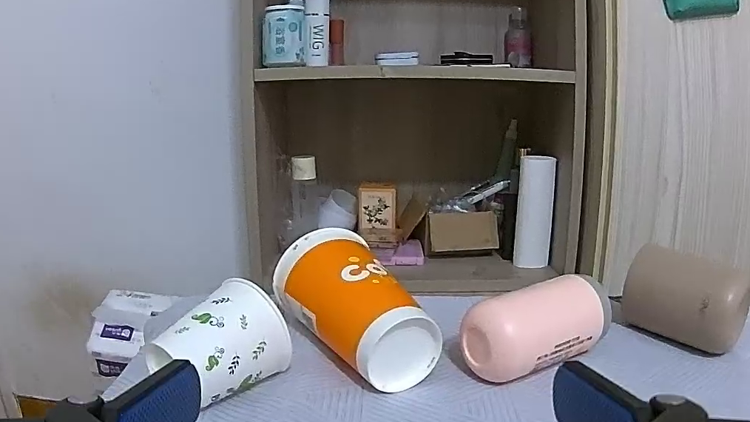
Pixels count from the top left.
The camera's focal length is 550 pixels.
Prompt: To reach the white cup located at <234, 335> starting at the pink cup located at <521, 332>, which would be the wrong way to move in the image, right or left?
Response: right

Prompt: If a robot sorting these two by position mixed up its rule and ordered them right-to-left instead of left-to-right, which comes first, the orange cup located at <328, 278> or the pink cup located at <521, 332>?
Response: the pink cup

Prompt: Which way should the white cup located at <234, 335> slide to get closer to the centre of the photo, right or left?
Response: right

